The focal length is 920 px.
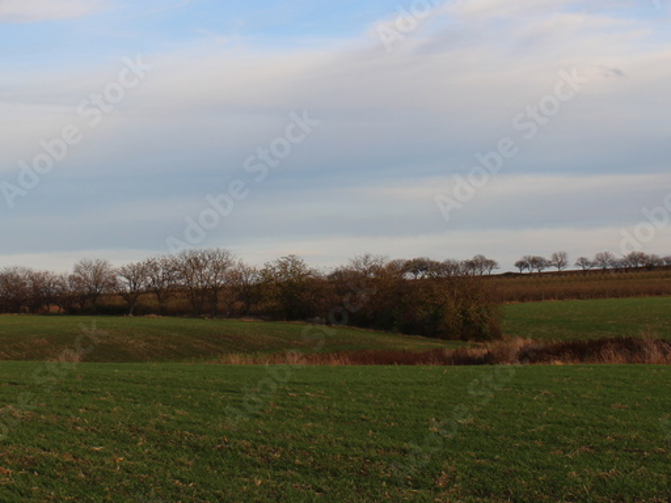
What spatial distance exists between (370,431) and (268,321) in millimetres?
59372

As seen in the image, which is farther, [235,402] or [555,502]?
[235,402]

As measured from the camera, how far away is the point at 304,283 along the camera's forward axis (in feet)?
263

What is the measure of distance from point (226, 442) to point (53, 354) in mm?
41134

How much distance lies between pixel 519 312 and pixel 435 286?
43.1 ft

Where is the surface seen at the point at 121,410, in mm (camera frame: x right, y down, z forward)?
(-4411, 3270, 19486)

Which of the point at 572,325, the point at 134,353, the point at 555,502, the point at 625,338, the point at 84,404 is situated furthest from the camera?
the point at 572,325

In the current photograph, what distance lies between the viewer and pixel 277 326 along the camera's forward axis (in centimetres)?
6965

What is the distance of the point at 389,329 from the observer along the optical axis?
71991 millimetres

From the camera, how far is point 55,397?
21779 mm

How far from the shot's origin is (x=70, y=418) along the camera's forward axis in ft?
60.4

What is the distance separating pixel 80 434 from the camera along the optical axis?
1666 centimetres

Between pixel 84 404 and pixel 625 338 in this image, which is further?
pixel 625 338

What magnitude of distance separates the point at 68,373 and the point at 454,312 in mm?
43040

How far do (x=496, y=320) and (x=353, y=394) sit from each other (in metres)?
47.6

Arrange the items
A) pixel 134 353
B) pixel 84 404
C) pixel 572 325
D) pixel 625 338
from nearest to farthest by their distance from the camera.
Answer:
pixel 84 404, pixel 625 338, pixel 134 353, pixel 572 325

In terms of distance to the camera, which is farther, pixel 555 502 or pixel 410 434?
pixel 410 434

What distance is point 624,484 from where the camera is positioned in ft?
39.2

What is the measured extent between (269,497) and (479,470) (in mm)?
3086

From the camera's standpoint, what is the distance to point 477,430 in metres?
16.3

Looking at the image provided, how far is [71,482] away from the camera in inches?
506

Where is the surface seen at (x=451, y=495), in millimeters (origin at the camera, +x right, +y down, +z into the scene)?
(1458, 3048, 11760)

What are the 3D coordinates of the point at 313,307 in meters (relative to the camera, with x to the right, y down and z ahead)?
(-1.81, 4.73, 79.54)
